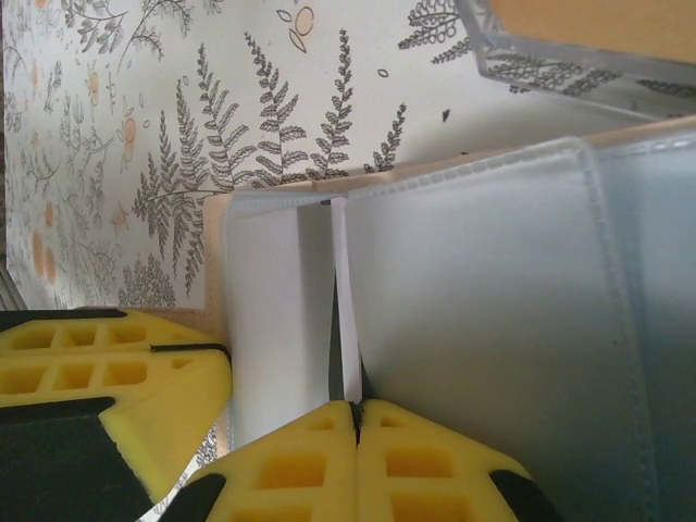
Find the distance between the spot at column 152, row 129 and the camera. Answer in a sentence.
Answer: The spot at column 152, row 129 is at a depth of 0.182 meters.
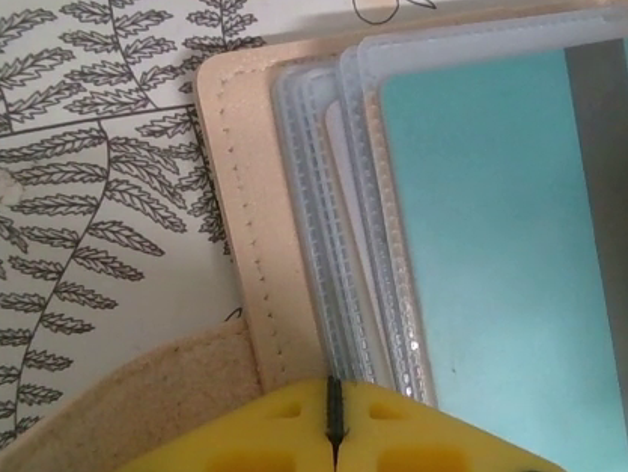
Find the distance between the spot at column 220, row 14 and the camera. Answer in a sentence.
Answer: The spot at column 220, row 14 is at a depth of 0.092 meters.
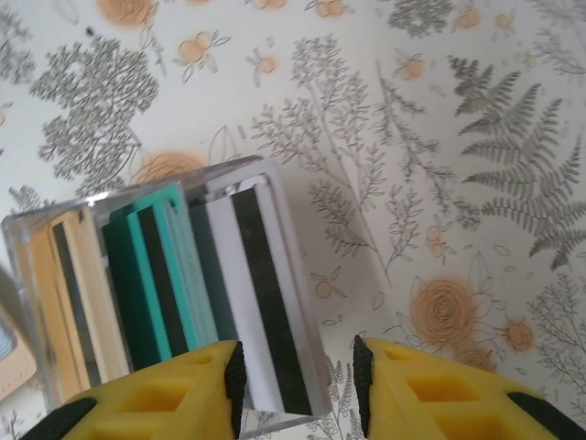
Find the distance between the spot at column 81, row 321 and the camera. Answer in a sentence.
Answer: The spot at column 81, row 321 is at a depth of 0.137 meters.
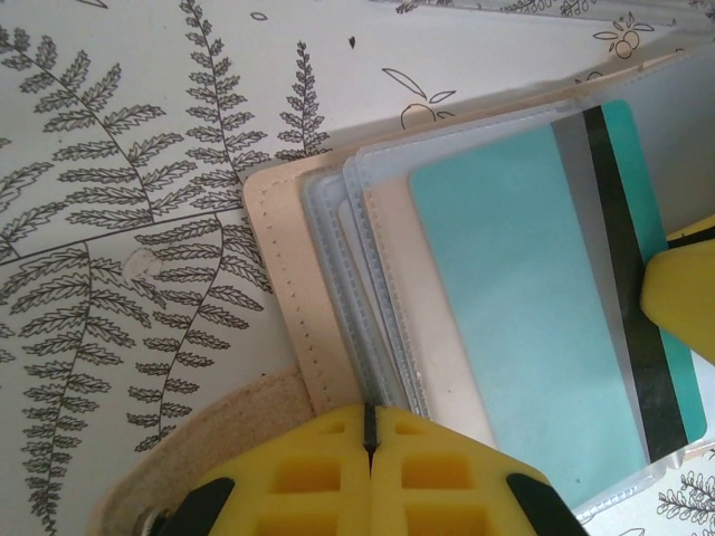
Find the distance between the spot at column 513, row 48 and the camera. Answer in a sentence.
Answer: The spot at column 513, row 48 is at a depth of 0.107 meters.
